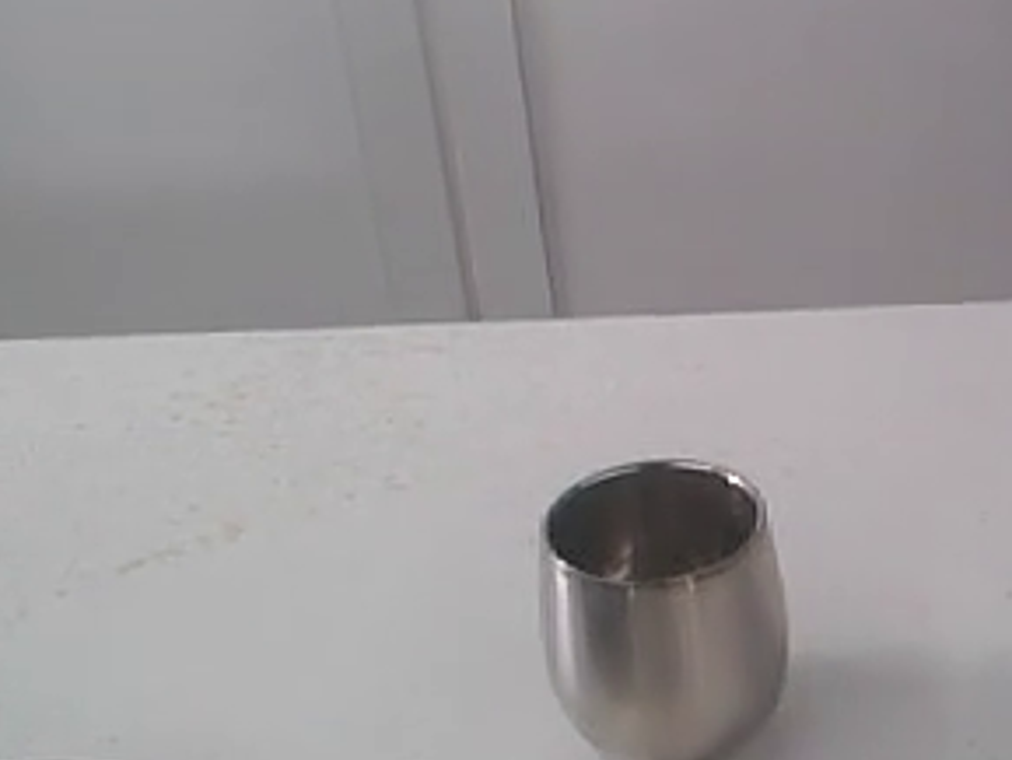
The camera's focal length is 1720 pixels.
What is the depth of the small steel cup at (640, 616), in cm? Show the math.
Physical size ≈ 7.2 cm
Edges: (544, 616), (786, 616)
Size in the image = 786 - 544 = 242 px
Distance = focal length × physical size / size in the image = 1720 × 7.2 / 242 = 51.2 cm
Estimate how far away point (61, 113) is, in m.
1.211
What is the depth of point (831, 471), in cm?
66.9
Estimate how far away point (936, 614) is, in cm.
58.3
